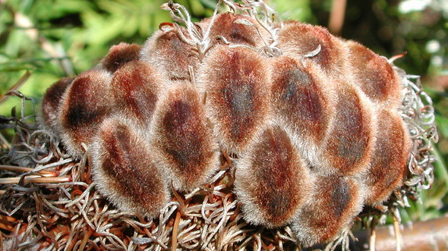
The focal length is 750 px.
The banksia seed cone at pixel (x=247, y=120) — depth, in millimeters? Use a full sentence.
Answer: In camera coordinates, the banksia seed cone at pixel (x=247, y=120) has a depth of 189 millimeters.
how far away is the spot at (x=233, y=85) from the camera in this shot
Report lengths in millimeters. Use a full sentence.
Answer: Relative to the camera, the spot at (x=233, y=85) sits at a depth of 189 millimeters.
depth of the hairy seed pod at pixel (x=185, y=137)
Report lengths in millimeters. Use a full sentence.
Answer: The camera sees the hairy seed pod at pixel (x=185, y=137) at a depth of 189 millimeters.
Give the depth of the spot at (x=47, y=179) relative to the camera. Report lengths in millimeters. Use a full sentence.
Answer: The depth of the spot at (x=47, y=179) is 204 millimeters.
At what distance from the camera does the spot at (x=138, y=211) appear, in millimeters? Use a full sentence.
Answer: The z-distance from the camera to the spot at (x=138, y=211) is 196 millimeters.
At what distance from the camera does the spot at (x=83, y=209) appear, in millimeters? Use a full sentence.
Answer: The spot at (x=83, y=209) has a depth from the camera of 201 millimeters.
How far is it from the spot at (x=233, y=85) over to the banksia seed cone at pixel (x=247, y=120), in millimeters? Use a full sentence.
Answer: The vector from the spot at (x=233, y=85) to the banksia seed cone at pixel (x=247, y=120) has a length of 9 millimeters.
